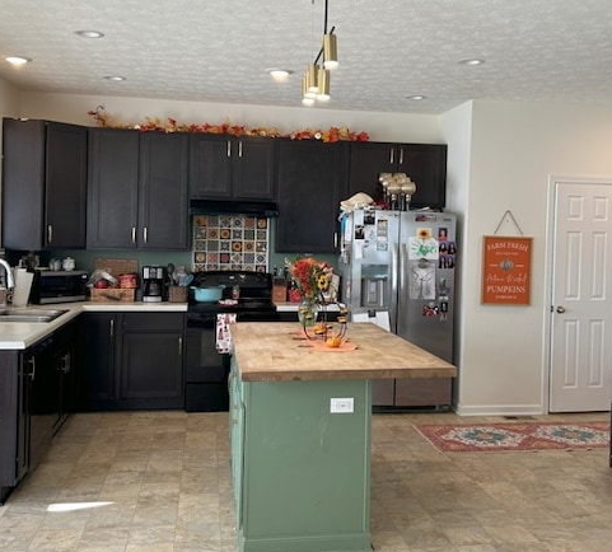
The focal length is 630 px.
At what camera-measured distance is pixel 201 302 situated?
562cm

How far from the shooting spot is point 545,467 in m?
4.29

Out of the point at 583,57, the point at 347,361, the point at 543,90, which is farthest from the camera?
the point at 543,90

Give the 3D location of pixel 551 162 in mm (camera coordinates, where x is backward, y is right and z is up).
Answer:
(-5511, 2152, 999)

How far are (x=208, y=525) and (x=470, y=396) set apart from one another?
2.94 metres

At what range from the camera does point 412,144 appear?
19.3ft

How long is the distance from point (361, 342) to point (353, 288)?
196 cm

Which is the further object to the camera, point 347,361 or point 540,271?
point 540,271

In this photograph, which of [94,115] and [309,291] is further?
[94,115]

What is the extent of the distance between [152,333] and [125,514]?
213 cm

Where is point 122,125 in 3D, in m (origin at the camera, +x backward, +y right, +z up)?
(-5.78, -1.68, 1.38)

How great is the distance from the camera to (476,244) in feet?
17.9

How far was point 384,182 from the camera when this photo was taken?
221 inches

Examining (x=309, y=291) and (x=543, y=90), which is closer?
(x=309, y=291)

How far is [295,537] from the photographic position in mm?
3044

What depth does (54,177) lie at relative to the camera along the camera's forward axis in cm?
523

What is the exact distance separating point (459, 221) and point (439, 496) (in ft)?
8.52

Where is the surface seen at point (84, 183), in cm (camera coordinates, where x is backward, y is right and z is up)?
(-546, -191, 80)

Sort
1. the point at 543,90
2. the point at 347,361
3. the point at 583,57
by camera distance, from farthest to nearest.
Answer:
1. the point at 543,90
2. the point at 583,57
3. the point at 347,361

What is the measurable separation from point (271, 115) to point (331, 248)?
4.59 feet

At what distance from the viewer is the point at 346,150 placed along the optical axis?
5804mm

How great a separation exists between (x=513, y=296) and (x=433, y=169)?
138 centimetres

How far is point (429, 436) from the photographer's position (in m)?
4.89
